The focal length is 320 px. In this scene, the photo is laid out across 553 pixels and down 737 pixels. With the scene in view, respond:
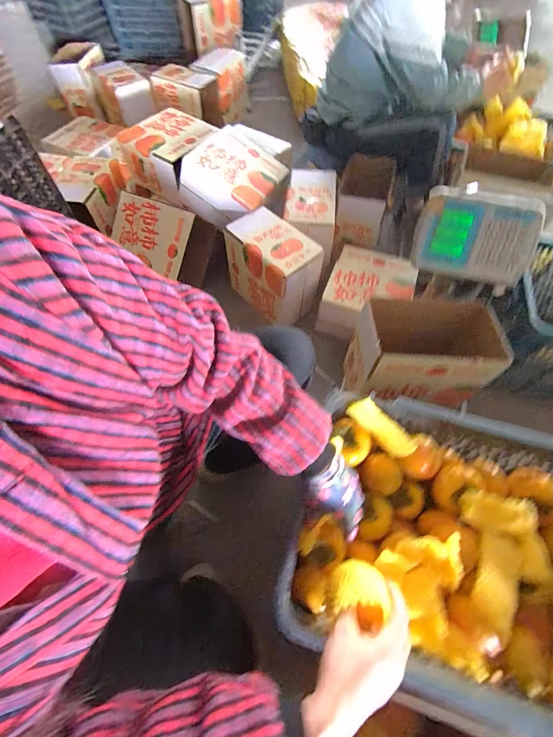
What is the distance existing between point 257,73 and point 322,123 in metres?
1.305

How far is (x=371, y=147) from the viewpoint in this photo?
1159mm

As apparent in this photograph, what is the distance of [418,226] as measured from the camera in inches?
28.72

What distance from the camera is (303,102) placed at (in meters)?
1.543

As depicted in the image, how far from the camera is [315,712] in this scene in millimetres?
280

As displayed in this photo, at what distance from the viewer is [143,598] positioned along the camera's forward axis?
676mm

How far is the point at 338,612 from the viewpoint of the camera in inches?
13.66

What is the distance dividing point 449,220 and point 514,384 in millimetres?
543

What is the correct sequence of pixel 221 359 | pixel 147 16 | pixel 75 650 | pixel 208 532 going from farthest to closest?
pixel 147 16 > pixel 208 532 > pixel 221 359 > pixel 75 650

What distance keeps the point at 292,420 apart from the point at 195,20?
7.911 ft

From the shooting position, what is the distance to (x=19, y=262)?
16.4cm

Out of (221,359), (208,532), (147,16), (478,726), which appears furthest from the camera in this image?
(147,16)

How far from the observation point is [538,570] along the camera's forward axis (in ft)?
1.554

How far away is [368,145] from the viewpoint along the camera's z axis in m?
1.159

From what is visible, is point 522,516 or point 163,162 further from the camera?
point 163,162

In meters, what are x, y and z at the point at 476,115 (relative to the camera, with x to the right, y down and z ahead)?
(0.754, -0.955, 1.193)

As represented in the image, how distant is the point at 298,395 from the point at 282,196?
87.7 centimetres

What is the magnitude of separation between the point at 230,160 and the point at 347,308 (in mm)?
621

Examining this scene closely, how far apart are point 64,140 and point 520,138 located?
6.265 feet

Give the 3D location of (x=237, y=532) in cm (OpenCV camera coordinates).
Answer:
(-9.9, 41.7, 80.1)

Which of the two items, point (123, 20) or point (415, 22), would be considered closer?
point (415, 22)

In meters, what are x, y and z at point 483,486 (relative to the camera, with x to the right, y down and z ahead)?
(0.345, 0.197, 0.526)

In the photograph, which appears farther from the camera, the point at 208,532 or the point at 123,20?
the point at 123,20
